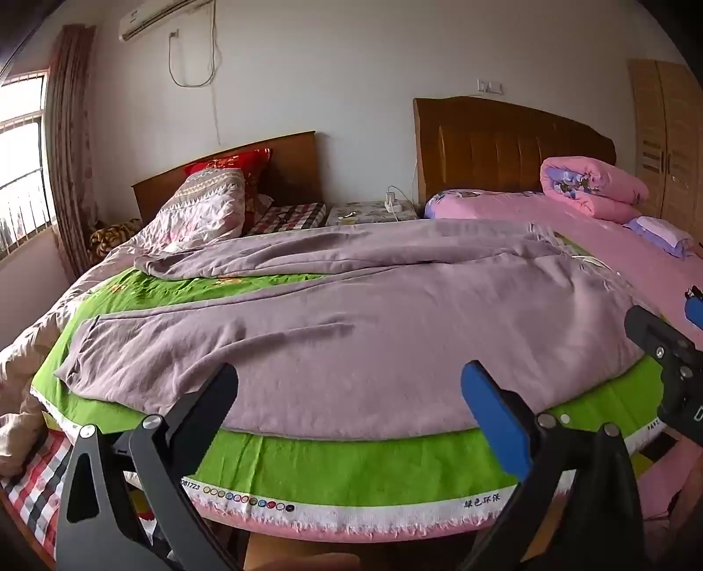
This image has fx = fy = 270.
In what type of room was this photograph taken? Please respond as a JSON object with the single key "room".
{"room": "bedroom"}
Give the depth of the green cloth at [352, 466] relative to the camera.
15.8cm.
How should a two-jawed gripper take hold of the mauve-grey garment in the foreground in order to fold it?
Pinch an edge gently, then lift.
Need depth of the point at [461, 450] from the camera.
15.4cm.
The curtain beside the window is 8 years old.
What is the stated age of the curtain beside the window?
The curtain is stated to be 8 years old.
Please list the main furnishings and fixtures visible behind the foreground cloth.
Two beds, bedside table, wardrobe, curtain, air conditioner
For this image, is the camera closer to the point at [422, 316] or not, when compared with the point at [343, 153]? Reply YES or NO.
YES.
